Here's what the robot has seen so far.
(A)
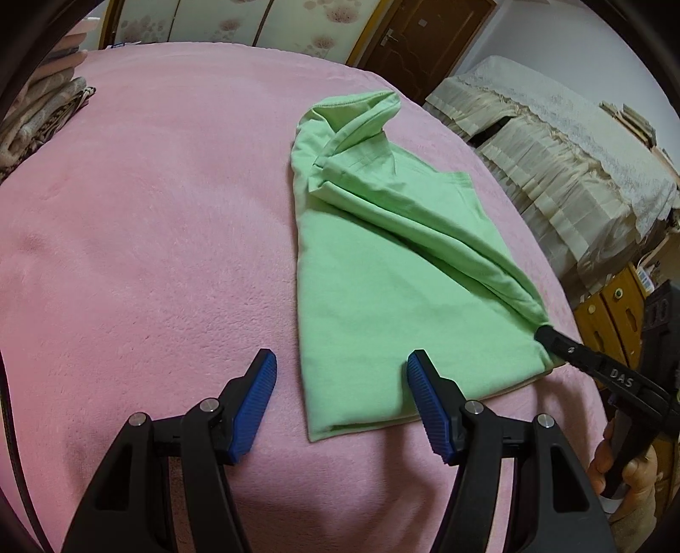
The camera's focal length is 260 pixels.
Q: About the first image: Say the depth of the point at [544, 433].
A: 2.2 inches.
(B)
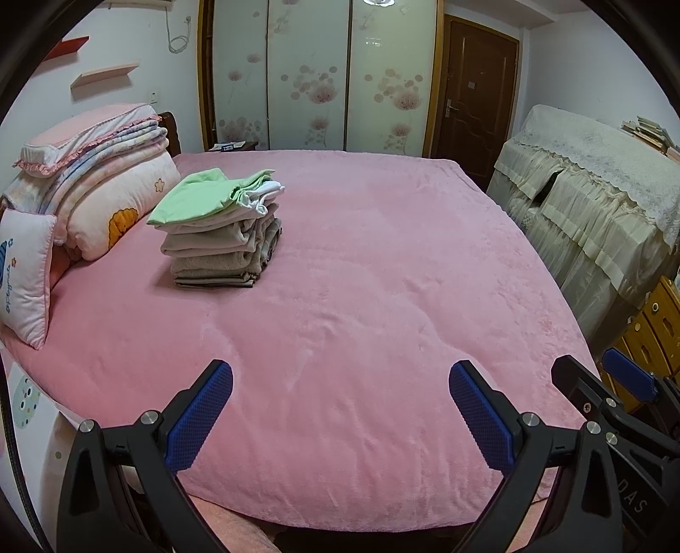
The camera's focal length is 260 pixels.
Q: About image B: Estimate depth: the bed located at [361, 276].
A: 23.7 inches.
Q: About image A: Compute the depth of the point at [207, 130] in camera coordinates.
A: 8.0 inches.
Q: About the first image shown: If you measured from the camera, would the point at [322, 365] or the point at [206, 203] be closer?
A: The point at [322, 365].
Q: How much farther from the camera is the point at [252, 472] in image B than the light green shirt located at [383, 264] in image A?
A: 5.5 inches.
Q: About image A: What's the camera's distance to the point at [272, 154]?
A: 8.4 inches.
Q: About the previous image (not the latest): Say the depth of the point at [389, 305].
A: 5.6 inches.
